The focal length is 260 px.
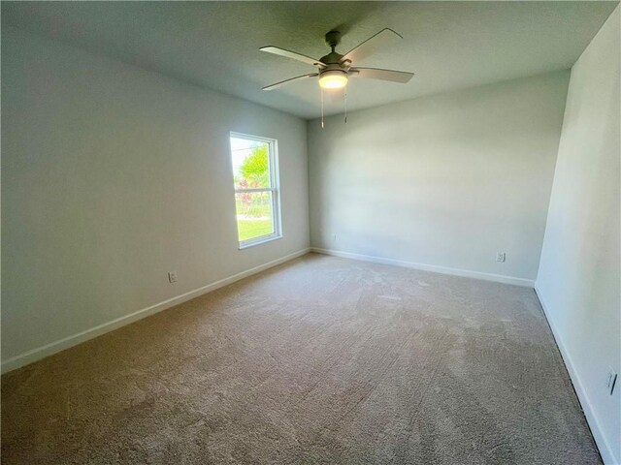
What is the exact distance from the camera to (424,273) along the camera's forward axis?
12.3 ft

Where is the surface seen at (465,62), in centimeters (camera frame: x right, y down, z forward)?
(145, -160, 246)

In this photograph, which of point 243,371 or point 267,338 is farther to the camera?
point 267,338

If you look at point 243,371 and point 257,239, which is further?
point 257,239

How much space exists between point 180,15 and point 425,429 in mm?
2879

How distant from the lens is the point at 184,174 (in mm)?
2865

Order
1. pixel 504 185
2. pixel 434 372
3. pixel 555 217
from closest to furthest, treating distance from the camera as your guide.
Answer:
pixel 434 372, pixel 555 217, pixel 504 185

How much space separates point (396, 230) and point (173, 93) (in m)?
3.35

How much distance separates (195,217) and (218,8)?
6.54ft

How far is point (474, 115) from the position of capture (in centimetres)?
324

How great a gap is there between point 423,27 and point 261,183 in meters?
2.70

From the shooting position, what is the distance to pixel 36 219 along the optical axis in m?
1.94

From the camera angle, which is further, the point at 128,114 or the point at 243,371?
the point at 128,114

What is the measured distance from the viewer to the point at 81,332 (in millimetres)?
2240

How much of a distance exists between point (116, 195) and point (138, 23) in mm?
1354

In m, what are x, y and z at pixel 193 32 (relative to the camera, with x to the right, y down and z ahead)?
(-0.84, -1.44, 1.88)

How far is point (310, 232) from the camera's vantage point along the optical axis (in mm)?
4977

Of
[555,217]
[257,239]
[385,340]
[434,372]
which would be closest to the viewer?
[434,372]

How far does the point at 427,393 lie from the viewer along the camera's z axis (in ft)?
5.41

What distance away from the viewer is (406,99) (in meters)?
3.59

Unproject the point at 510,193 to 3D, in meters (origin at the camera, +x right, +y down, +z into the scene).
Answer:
(2.42, -0.48, 3.17)

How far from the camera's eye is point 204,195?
3086 mm

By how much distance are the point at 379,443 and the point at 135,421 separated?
4.47 feet
